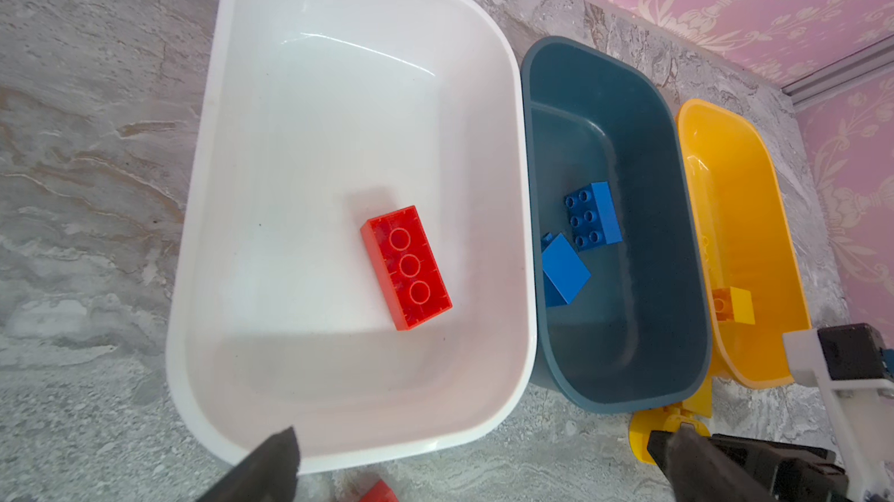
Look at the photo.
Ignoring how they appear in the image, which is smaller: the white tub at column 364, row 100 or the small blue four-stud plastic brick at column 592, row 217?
The small blue four-stud plastic brick.
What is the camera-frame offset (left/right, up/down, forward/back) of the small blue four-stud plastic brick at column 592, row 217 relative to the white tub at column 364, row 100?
Right by 168 mm; down by 72 mm; forward by 47 mm.
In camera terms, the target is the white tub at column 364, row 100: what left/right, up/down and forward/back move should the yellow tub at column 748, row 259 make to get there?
Left by 369 mm; up by 112 mm; back by 158 mm.
